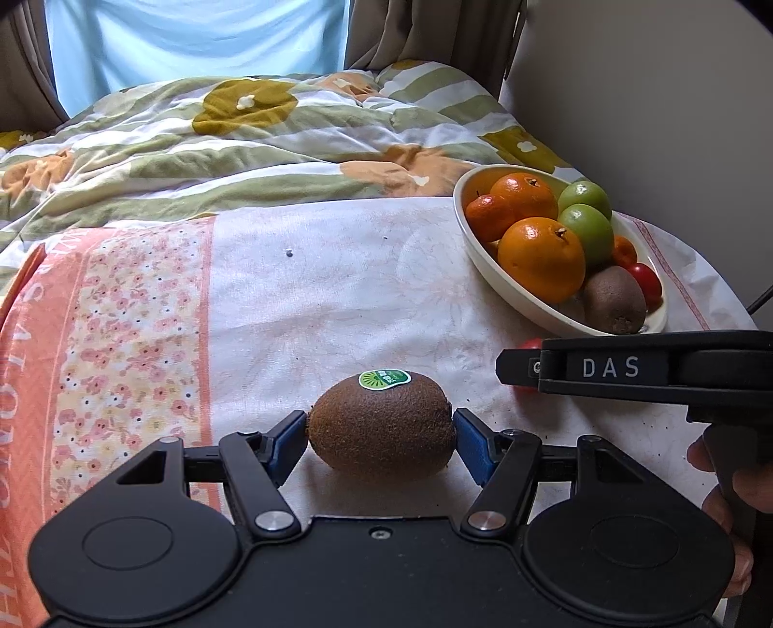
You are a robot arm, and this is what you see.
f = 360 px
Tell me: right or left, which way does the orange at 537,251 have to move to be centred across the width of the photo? left
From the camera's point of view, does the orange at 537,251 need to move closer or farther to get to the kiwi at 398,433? closer
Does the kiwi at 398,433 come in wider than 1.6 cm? yes
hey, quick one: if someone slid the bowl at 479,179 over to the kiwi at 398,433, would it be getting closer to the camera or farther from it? closer
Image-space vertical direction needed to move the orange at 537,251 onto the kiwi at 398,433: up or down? down
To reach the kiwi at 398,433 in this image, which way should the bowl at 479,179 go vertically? down
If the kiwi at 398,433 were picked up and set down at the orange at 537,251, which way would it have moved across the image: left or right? right
